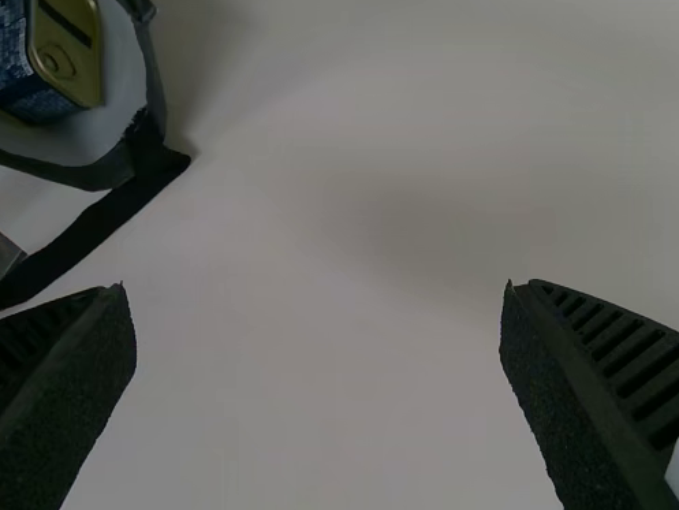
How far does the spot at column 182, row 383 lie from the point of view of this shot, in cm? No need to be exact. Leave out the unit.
28
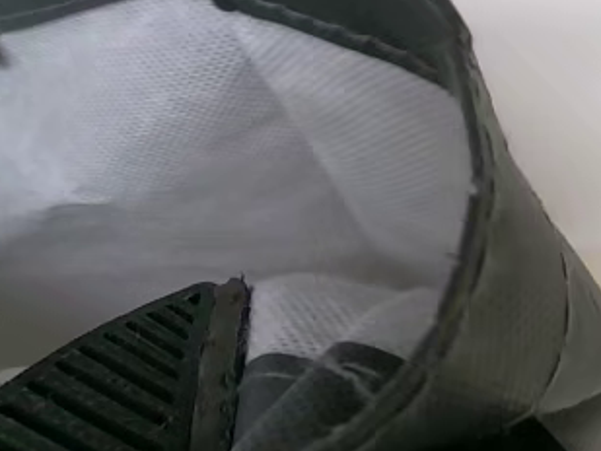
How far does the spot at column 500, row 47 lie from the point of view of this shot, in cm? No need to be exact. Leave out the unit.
39
